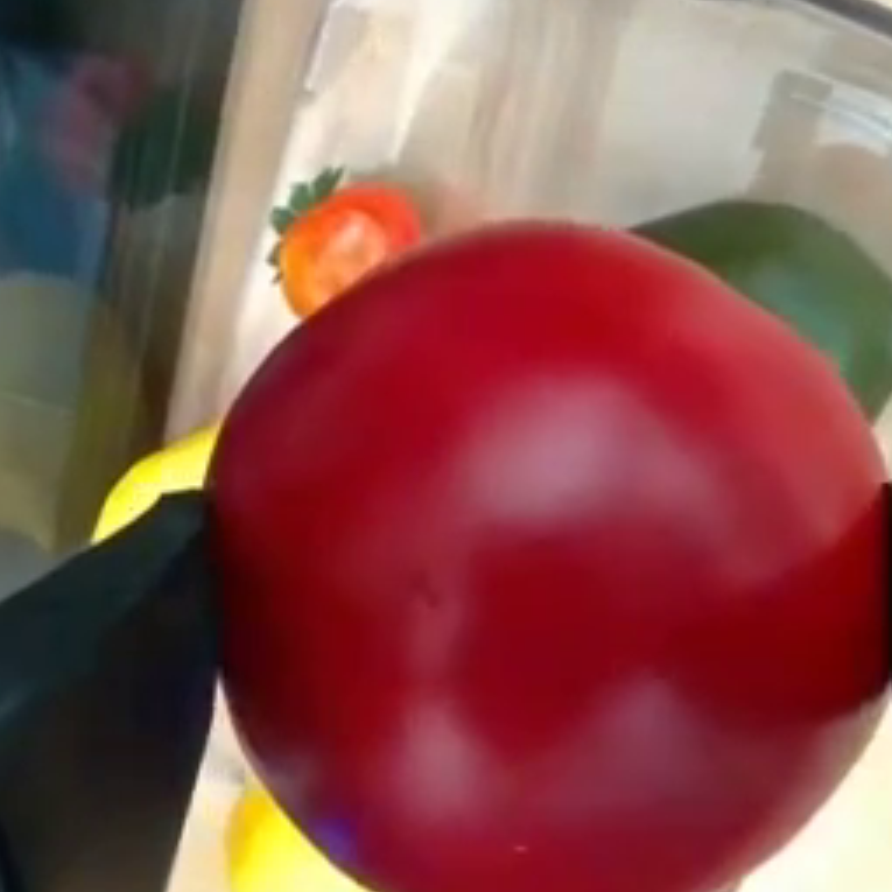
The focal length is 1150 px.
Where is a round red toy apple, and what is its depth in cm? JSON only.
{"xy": [547, 480], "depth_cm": 8.7}
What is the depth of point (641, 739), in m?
0.087
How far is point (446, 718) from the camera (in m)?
0.087
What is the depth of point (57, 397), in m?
0.281
